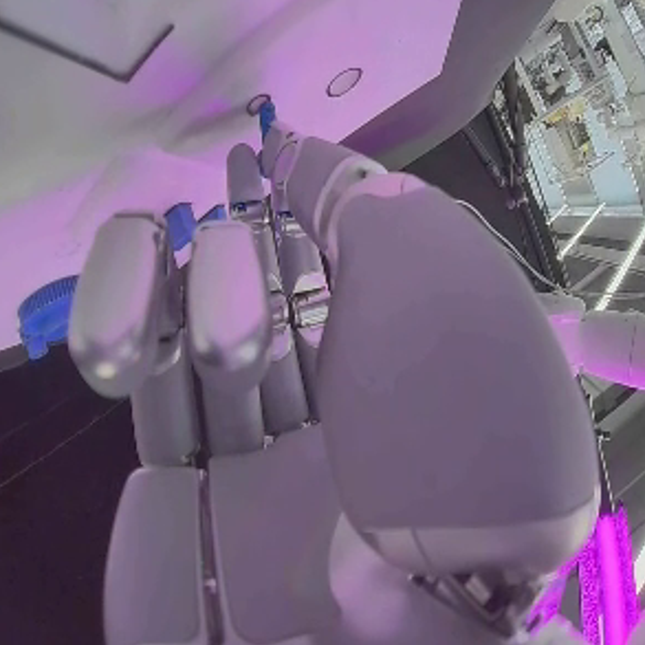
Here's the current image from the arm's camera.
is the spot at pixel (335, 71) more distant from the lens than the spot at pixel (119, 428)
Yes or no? No.
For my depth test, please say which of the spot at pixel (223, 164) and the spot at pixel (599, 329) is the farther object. The spot at pixel (599, 329).
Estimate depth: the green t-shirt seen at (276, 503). I can't tell, because I don't see any green t-shirt.
